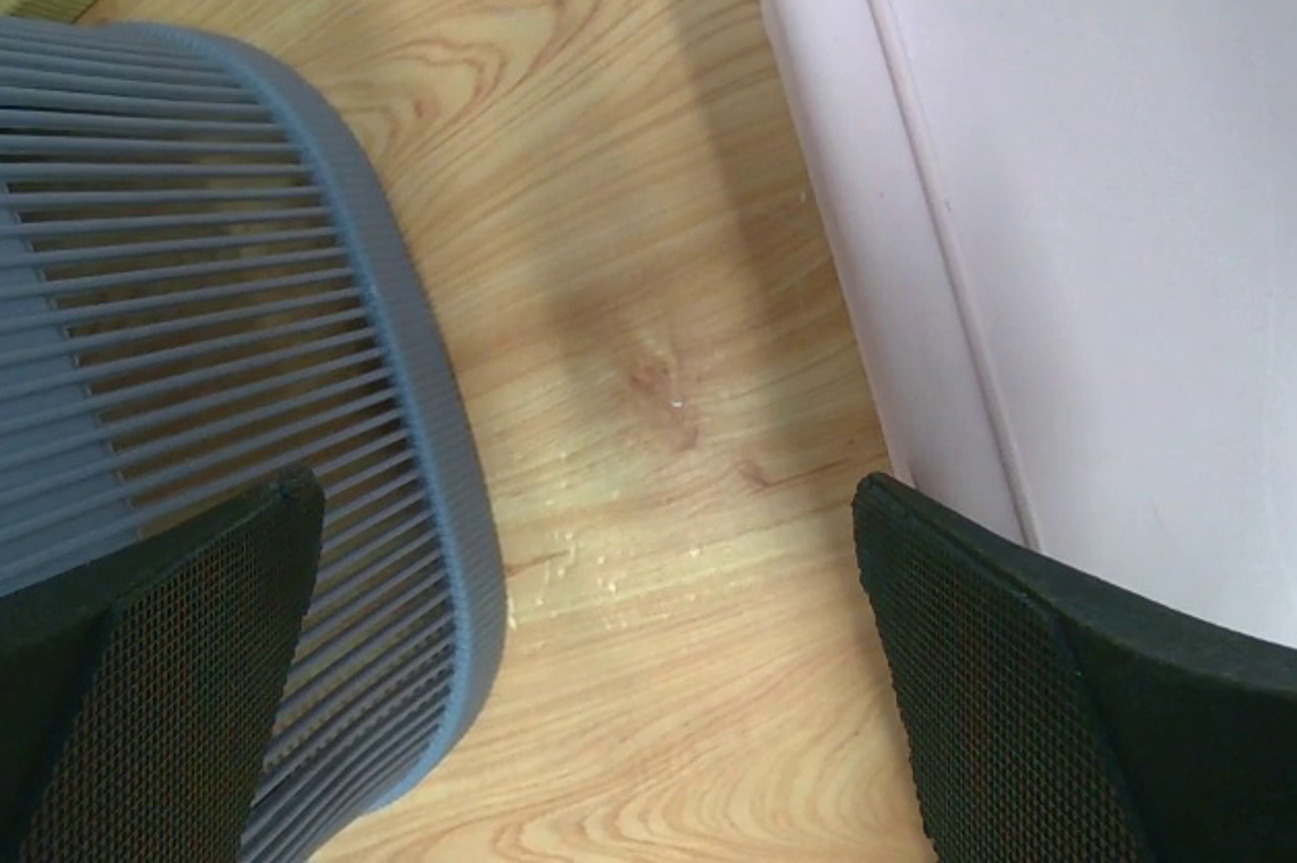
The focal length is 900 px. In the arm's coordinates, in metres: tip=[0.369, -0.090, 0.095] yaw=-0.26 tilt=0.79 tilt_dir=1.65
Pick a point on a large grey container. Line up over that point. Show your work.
Large grey container: pixel (67, 306)
Where the gripper would land: (696, 409)
Error right in the picture: about -0.093 m
Error up in the picture: about 0.028 m
Picture right, in the arm's axes = (cos(yaw), sin(yaw)) = (cos(-0.26), sin(-0.26)) = (0.966, -0.257)
Picture up, in the arm's axes = (-sin(yaw), cos(yaw)) = (0.257, 0.966)
Move = error right * picture right + error up * picture up = -0.093 * (0.966, -0.257) + 0.028 * (0.257, 0.966) = (-0.083, 0.051) m
New position = tip + move = (0.369, -0.090) + (-0.083, 0.051) = (0.286, -0.039) m
Distance to move = sqrt((-0.083)^2 + 0.051^2) = 0.097 m
Lined up before moving (within 0.02 m)? 0.097 >= 0.02, so no
